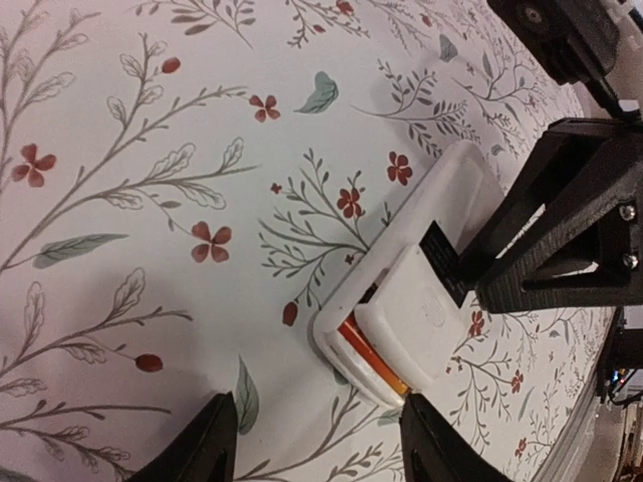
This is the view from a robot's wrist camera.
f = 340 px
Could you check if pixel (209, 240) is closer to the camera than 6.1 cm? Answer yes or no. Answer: No
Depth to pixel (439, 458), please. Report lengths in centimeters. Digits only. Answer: 6.1
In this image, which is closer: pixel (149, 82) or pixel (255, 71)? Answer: pixel (149, 82)
